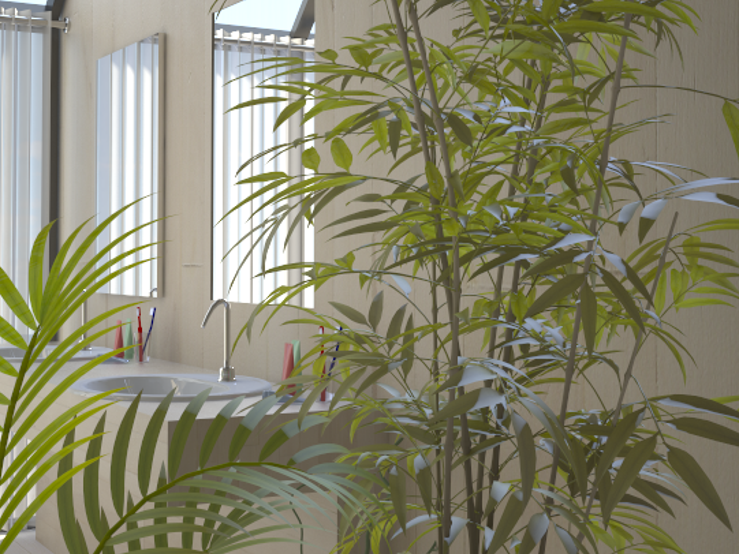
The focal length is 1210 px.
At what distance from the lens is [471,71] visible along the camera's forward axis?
139cm

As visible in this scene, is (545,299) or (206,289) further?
(206,289)

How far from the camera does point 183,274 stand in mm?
3791

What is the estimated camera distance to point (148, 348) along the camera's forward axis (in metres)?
3.84

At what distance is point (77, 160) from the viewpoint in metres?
4.74

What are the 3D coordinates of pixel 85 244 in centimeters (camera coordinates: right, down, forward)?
(-24, -3, 100)

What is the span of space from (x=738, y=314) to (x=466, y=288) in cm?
71

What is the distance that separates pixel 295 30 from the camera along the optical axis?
3.14 metres

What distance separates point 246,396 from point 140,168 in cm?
142

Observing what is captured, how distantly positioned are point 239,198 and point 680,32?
1.72 metres

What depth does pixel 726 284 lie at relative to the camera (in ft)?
5.28

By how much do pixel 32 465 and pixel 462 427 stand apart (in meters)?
0.57

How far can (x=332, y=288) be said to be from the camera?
2.97 metres

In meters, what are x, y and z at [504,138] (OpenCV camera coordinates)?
(0.19, -0.19, 1.69)

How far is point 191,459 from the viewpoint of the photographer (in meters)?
2.50

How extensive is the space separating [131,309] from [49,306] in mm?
3223

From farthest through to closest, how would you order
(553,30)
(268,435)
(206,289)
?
(206,289) > (268,435) > (553,30)

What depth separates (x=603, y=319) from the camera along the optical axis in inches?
65.9

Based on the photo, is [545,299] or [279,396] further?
[279,396]

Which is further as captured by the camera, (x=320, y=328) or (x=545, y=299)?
(x=320, y=328)

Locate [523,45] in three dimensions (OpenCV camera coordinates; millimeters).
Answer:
(168, -253, 1314)

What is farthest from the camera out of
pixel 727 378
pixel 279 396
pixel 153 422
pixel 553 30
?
pixel 727 378

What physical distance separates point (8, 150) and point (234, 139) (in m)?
1.65
